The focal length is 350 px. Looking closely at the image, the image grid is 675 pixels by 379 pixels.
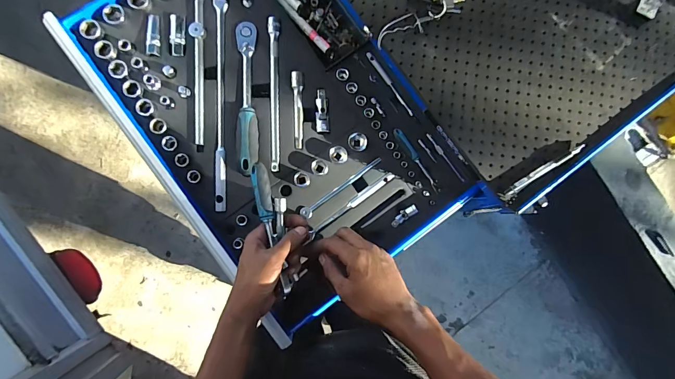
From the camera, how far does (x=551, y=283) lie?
145.3cm

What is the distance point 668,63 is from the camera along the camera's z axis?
0.526 m

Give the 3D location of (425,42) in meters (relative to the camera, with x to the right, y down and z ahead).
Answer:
(0.128, -0.213, 0.501)

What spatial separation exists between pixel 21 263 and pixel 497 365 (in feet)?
5.246

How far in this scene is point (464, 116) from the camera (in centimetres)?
49.9

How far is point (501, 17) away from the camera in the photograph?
1.681ft

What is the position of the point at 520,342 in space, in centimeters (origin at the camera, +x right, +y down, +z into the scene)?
(76.3, 63.9, 144.8)

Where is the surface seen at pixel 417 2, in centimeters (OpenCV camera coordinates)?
(11.6, -27.1, 50.2)

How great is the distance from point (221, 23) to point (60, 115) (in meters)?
1.289

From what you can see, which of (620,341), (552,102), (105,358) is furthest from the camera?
(620,341)

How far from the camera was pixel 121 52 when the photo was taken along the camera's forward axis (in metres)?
0.543

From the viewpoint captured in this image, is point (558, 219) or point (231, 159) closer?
point (231, 159)

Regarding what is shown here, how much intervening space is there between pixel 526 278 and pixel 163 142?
1.488 meters

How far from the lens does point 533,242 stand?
1461 millimetres

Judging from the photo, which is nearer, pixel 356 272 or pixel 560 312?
pixel 356 272

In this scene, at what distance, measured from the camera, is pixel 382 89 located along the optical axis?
22.75 inches

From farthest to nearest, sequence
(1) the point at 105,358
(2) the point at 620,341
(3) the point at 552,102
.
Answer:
(2) the point at 620,341 > (1) the point at 105,358 > (3) the point at 552,102

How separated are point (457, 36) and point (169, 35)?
0.449 m

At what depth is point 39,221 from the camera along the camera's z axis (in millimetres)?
1383

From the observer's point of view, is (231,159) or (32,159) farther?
(32,159)

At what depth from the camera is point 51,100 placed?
1429 mm

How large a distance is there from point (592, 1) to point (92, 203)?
1.698 m

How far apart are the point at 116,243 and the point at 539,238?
1769 mm
